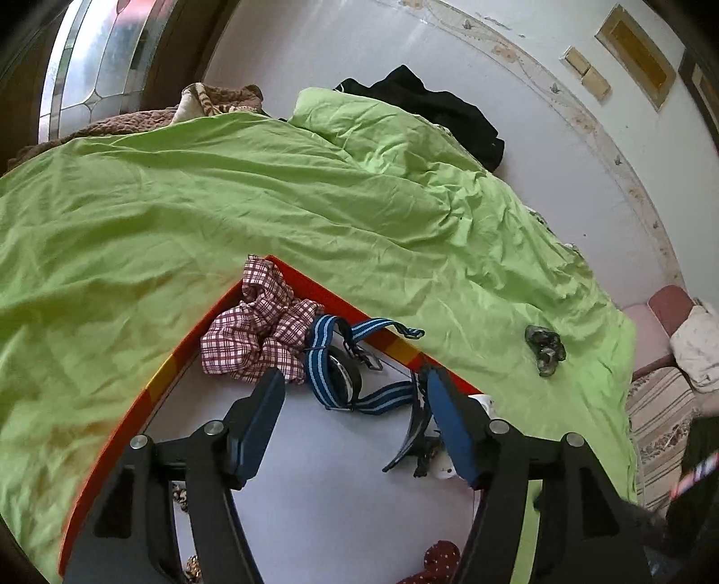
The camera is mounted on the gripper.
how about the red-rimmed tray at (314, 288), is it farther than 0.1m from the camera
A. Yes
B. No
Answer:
A
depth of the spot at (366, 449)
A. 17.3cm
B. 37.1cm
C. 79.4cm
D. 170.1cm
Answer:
A
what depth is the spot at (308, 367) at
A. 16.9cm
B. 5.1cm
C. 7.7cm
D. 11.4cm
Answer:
A
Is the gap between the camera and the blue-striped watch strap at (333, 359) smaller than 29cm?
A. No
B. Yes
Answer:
B
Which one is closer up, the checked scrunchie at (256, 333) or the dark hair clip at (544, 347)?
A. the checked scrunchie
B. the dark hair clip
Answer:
A
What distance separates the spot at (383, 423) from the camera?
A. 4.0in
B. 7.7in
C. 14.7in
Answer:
B
